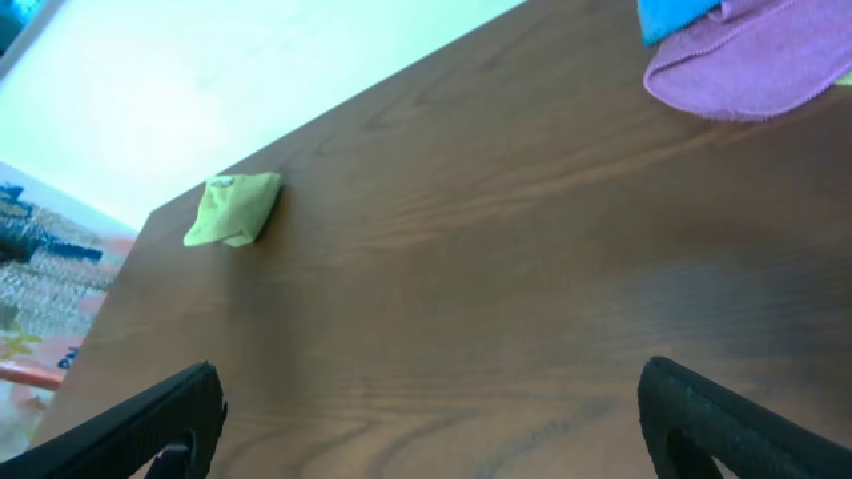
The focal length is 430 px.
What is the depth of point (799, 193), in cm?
28.0
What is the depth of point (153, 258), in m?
0.88
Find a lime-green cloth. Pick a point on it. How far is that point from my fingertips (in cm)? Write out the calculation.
Where the fingertips would meet: at (421, 396), depth ≈ 9.5 cm
Lime-green cloth: at (237, 198), depth ≈ 66.4 cm
Forward = object depth − fingertip depth = 66.4 − 9.5 = 56.9 cm
Right of the fingertips ≈ -28.4 cm
Down from the fingertips ≈ -9.4 cm
Straight-line distance = √(forward² + right² + down²) = √(56.9² + (-28.4)² + (-9.4)²) = 64.3 cm
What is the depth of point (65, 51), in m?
0.76
